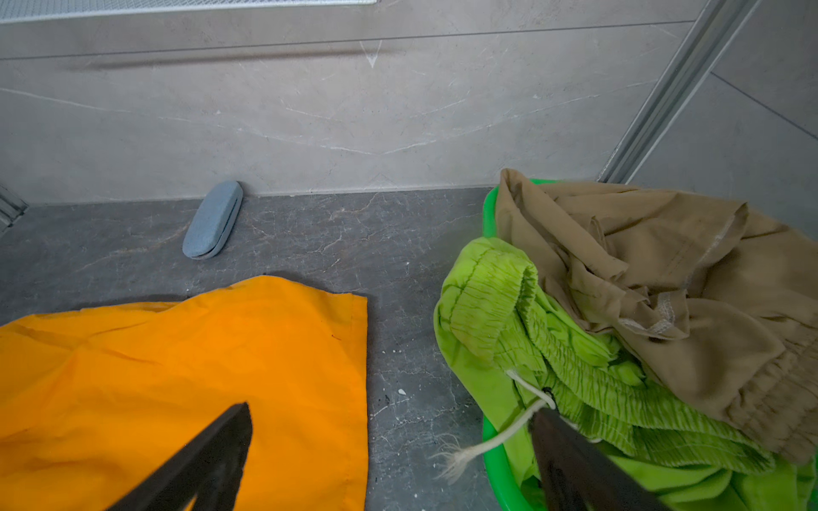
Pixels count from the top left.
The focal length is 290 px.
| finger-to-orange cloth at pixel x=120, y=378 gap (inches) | 17.0 |
